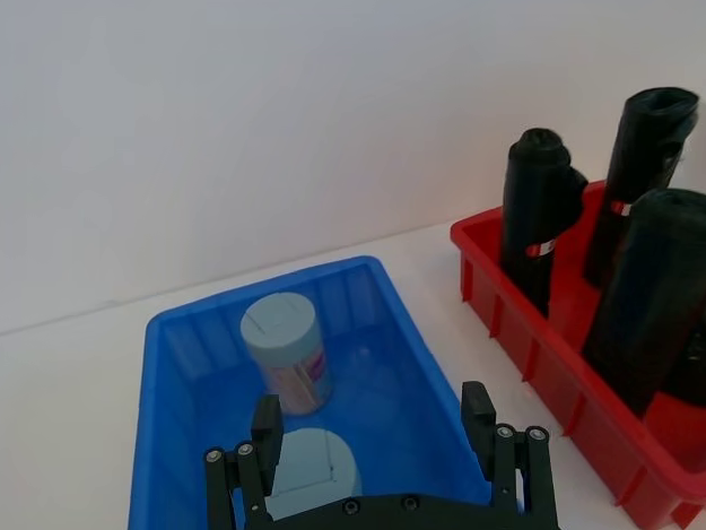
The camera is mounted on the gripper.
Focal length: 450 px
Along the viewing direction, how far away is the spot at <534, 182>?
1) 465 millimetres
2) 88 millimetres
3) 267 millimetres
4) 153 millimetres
3
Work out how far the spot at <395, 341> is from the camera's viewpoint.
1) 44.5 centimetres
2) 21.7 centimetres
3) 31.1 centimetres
3
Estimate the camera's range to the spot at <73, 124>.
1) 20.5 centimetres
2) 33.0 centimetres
2
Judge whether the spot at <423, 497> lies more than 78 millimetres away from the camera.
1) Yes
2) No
1
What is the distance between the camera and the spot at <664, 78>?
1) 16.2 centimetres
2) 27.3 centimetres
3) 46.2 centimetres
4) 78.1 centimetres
3
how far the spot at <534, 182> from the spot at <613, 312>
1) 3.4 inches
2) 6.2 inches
1
